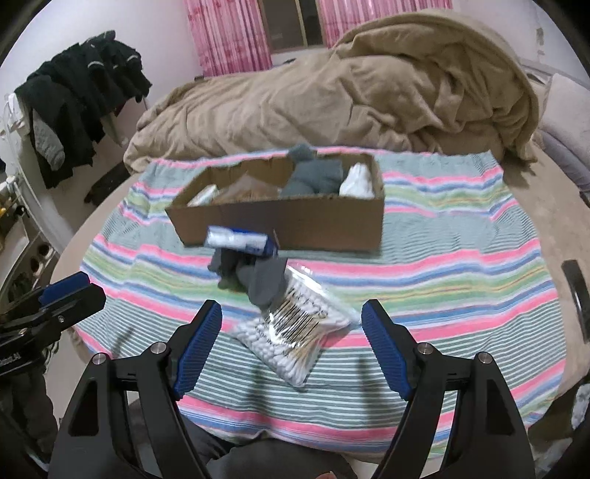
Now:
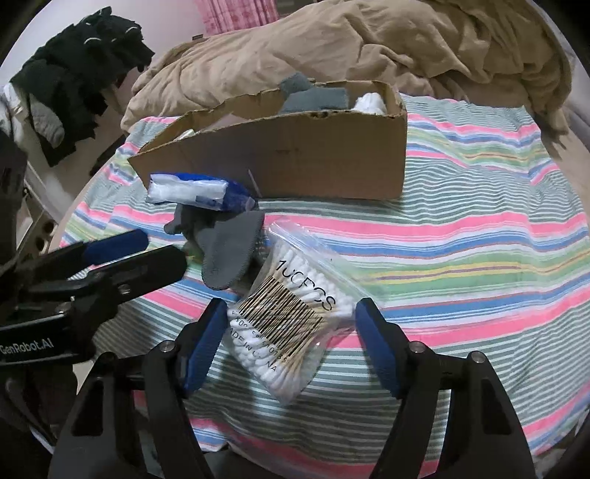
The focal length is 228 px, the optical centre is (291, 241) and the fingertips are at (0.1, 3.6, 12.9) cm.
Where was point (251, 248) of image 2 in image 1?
[280, 280]
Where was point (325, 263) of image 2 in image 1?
[322, 291]
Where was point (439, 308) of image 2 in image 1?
[407, 318]
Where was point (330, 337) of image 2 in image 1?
[323, 335]
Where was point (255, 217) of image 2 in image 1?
[281, 261]
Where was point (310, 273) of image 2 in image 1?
[311, 297]
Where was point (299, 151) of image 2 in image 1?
[311, 220]
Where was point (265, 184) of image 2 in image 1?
[283, 239]
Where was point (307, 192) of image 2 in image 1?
[312, 246]
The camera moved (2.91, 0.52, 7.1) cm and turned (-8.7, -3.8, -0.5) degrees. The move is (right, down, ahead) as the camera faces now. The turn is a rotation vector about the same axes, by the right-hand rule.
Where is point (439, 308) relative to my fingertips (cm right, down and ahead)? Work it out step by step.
In image 1: (407, 318)
Lens distortion: too large to triangulate
Depth ~ 11.0 cm
Right of the camera ~ 8.7 cm
Down from the camera ~ 3.9 cm
Offset = (right, down, depth) - fingertips = (8.7, 3.9, 11.0) - (0.1, 3.6, 12.9) = (8.6, 0.3, -1.9) cm
Between the fingers? no
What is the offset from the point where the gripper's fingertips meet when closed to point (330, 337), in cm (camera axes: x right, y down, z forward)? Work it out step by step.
In image 1: (323, 335)
Lens distortion: too large to triangulate
Depth ~ 11.1 cm
Right of the camera ~ 2.0 cm
Down from the camera ~ 5.0 cm
Offset = (right, down, depth) - fingertips = (2.0, 5.0, 11.1) - (0.1, 3.6, 12.9) = (1.9, 1.4, -1.8) cm
Between the fingers? yes
